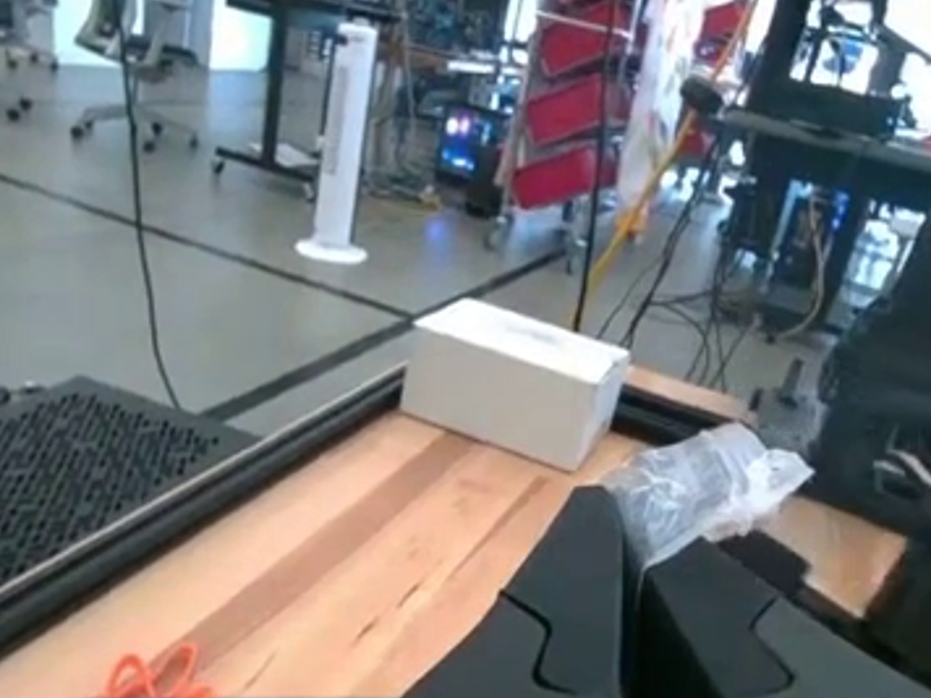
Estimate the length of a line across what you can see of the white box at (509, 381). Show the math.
True span ≈ 10.8 cm
Edge pixels: (490, 442), (530, 320)
Span in the image = √((530 - 490)² + (442 - 320)²) = 128 px
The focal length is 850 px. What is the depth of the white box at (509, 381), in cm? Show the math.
Distance = focal length × true span / span in the image = 850 × 10.8 / 128 = 71.7 cm
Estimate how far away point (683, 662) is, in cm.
6.9
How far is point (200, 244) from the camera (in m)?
3.266
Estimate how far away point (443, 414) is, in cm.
68.8
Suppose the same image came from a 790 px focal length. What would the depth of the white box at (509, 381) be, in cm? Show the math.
Distance = focal length × true span / span in the image = 790 × 10.8 / 128 = 66.7 cm
